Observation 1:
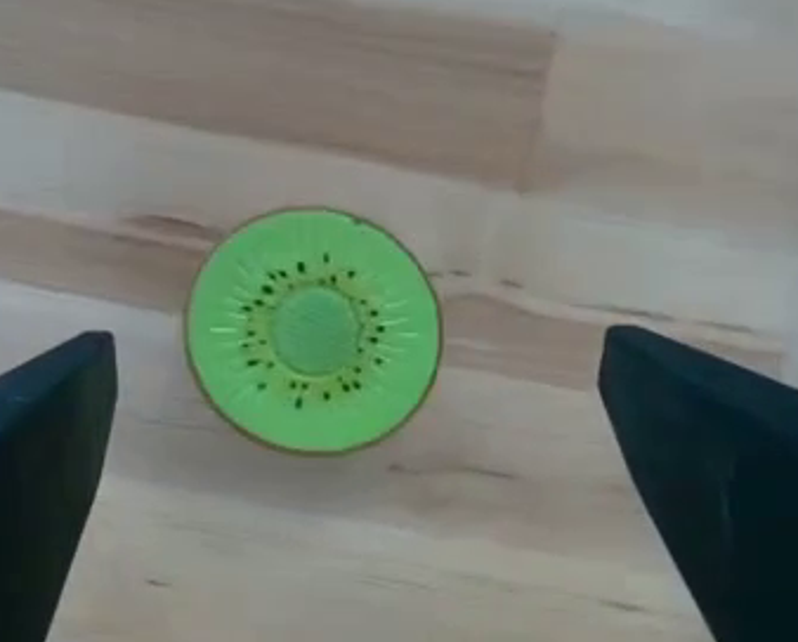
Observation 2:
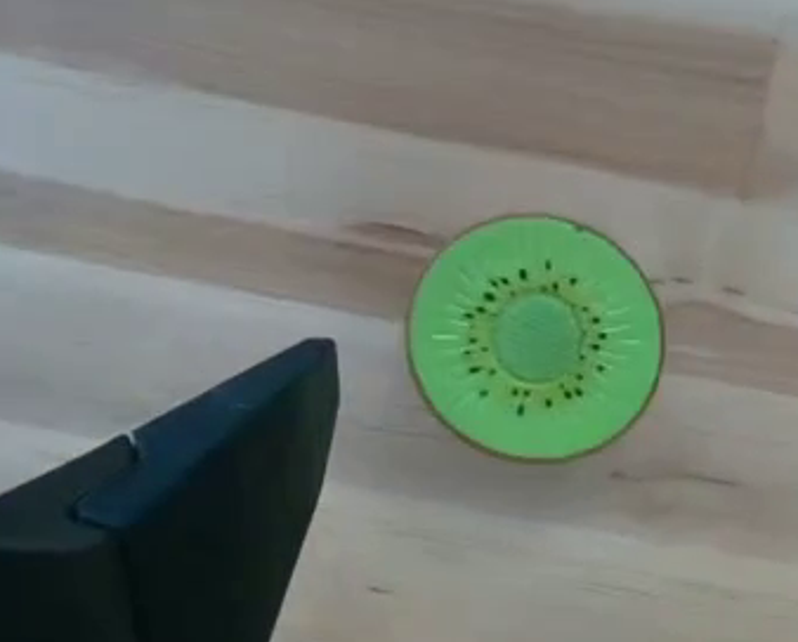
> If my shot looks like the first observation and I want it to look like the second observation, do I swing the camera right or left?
left
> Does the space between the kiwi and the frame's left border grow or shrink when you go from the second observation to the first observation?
shrink
